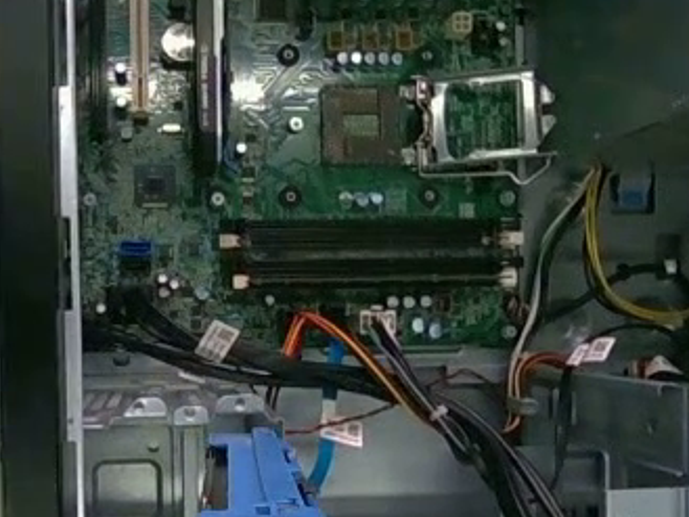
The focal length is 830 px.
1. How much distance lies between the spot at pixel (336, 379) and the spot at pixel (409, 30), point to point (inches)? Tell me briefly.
My estimate is 7.6 inches.
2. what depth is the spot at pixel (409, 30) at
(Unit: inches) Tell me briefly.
18.1 inches from the camera.
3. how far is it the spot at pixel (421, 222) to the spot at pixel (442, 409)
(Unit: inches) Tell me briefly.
Roughly 4.2 inches in a straight line.
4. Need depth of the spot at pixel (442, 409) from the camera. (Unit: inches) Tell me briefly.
Maybe 15.6 inches.
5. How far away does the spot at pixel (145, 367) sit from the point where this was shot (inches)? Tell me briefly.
16.9 inches.
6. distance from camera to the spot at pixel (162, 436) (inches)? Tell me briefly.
Roughly 17.0 inches.
